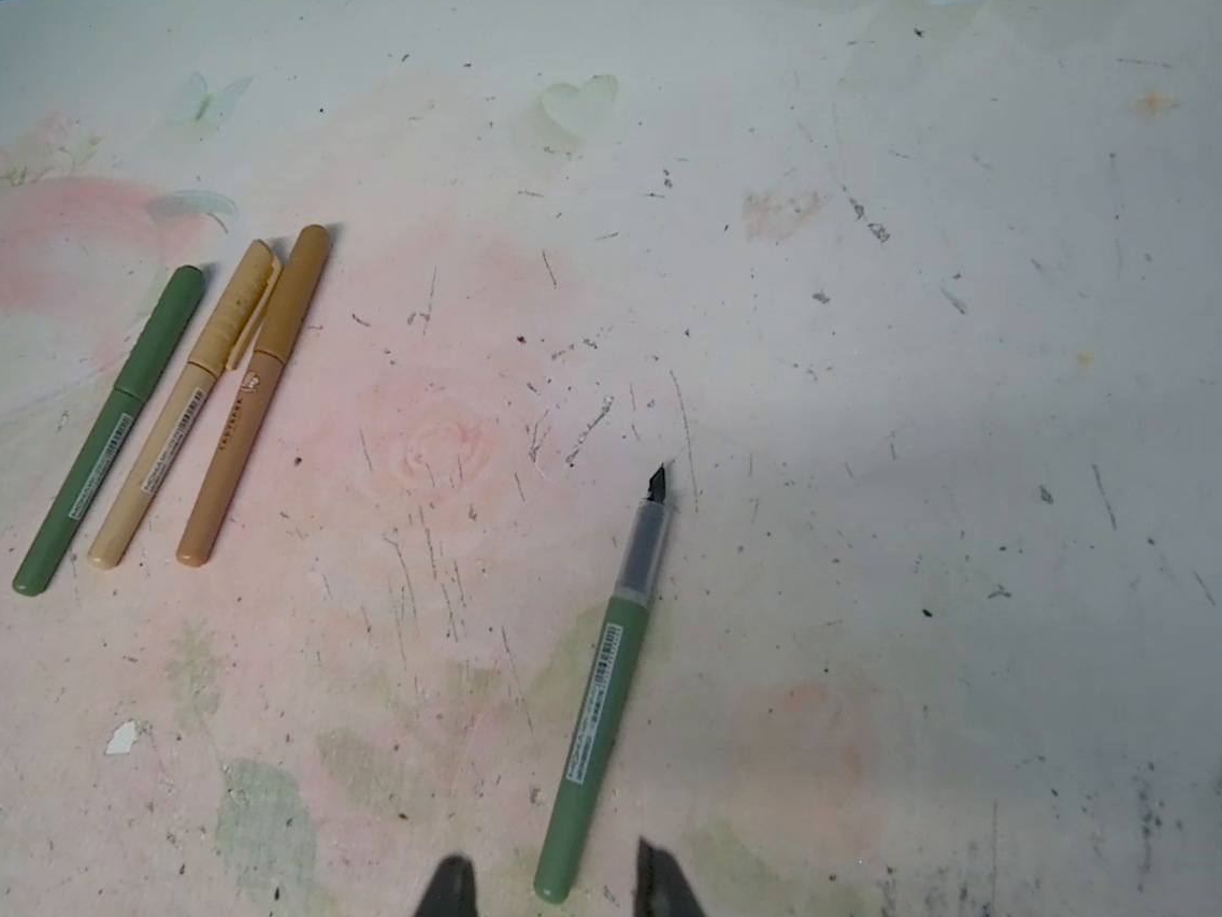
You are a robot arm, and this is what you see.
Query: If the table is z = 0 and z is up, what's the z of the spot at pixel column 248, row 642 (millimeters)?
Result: 0 millimetres
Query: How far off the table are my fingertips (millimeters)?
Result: 123 millimetres
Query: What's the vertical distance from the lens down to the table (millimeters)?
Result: 227 millimetres
